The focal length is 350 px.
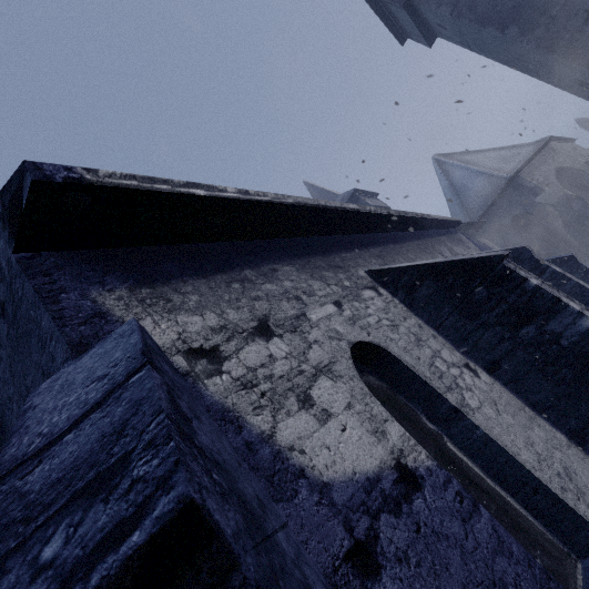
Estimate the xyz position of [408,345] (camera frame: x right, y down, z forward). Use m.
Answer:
(1.31, 0.59, 4.20)

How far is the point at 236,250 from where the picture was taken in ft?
13.1

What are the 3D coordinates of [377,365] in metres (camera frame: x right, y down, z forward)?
(0.90, 0.78, 3.98)

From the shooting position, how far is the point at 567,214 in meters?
16.3

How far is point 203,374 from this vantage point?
2391 mm

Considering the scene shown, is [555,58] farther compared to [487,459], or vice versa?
[555,58]

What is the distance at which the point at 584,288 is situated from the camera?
7474mm

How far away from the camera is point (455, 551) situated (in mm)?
2303

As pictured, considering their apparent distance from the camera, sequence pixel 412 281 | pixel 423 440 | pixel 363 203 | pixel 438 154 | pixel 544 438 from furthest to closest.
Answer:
pixel 363 203, pixel 438 154, pixel 412 281, pixel 544 438, pixel 423 440

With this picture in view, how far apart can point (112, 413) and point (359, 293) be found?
3.85 m

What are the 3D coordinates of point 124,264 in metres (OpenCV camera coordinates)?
(-1.42, -0.25, 2.87)

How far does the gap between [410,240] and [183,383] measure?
749cm

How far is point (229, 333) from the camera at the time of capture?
2842 millimetres

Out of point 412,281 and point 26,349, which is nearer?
point 26,349

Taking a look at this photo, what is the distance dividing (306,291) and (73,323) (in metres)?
2.42

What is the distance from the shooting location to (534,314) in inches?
170

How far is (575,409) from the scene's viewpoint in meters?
4.27

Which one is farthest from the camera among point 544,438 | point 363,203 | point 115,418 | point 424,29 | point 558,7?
point 363,203

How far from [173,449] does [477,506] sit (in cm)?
275

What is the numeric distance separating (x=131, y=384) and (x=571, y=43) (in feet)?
50.7

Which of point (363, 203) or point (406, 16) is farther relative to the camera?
point (363, 203)

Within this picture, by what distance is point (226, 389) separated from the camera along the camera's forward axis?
2.39 m

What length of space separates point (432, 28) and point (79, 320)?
18.7 metres
